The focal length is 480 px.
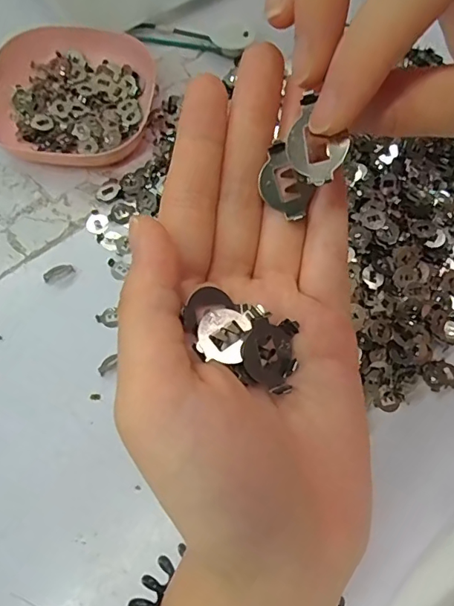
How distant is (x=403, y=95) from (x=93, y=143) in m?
0.351

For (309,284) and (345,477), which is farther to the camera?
(309,284)

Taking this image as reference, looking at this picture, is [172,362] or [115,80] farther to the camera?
[115,80]

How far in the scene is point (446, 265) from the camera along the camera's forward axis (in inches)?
14.82

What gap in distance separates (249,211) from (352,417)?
0.225 feet

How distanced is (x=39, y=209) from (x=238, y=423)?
0.350 m

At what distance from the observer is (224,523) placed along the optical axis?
0.102 m

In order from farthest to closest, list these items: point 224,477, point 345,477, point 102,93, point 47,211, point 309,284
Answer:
point 102,93 > point 47,211 > point 309,284 > point 345,477 > point 224,477

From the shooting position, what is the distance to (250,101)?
0.145m

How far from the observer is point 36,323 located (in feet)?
1.199

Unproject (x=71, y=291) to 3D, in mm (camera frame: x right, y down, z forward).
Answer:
(-117, -7, 375)

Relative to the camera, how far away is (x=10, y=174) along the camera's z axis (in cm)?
42.0

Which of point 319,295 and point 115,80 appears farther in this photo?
point 115,80

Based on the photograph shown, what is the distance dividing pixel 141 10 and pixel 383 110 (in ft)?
1.402

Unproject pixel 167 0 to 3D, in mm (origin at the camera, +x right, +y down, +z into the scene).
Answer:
(-53, -274, 475)

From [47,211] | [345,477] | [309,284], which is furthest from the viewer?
[47,211]

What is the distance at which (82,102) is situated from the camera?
44.5cm

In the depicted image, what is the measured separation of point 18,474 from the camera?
0.322m

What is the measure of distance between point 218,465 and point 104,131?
0.390 metres

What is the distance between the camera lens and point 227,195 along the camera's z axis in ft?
0.486

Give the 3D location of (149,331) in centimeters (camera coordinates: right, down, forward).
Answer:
(-1.8, 0.7, 11.8)

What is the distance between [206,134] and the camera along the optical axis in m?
0.145
